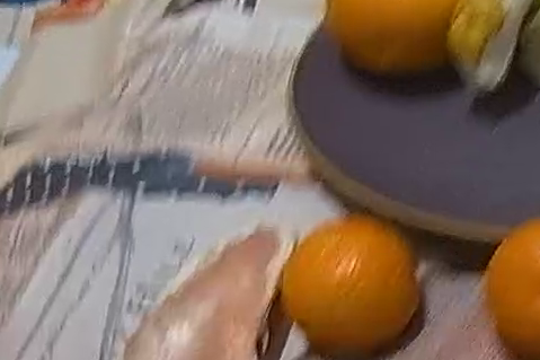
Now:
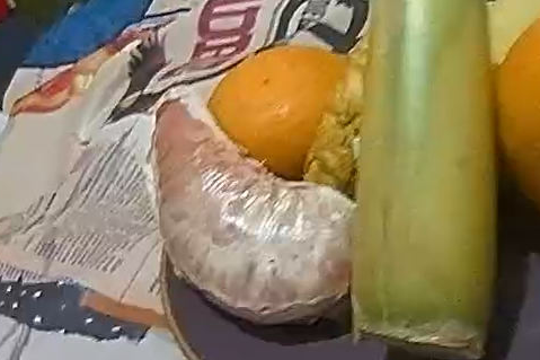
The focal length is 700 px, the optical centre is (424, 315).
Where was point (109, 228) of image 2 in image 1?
[203, 104]
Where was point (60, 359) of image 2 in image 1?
[179, 220]
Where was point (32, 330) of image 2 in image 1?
[136, 197]
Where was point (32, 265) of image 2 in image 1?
[117, 145]
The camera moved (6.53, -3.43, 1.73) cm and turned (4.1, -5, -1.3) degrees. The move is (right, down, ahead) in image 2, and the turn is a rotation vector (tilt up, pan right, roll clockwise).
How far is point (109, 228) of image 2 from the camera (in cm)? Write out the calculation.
Same point in image 1: (203, 104)
Lens distortion: too large to triangulate
Depth ≈ 26.9 cm
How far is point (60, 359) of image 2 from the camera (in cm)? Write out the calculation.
Same point in image 1: (179, 220)
Lens distortion: too large to triangulate
Depth ≈ 22.7 cm
